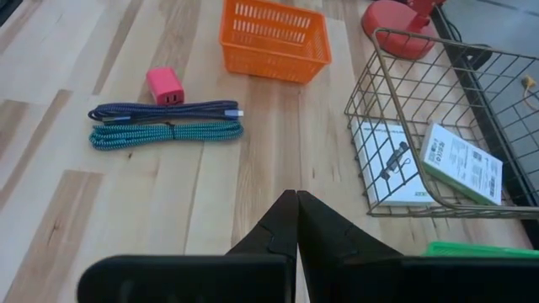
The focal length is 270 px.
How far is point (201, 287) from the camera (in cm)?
3.6
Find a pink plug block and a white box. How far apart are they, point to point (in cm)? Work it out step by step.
Pink plug block: at (162, 79), depth ≈ 32.4 cm
White box: at (457, 162), depth ≈ 38.5 cm
Offset in the image plane ≈ 40.8 cm
Depth offset = 38.5 - 32.4 = 6.1 cm
Straight-line distance = √(offset in the image plane² + depth offset²) = √(40.8² + 6.1²) = 41.3 cm
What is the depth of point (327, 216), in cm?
8.0
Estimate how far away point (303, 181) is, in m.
0.337
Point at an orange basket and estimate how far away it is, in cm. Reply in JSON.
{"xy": [274, 34], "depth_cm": 44.6}
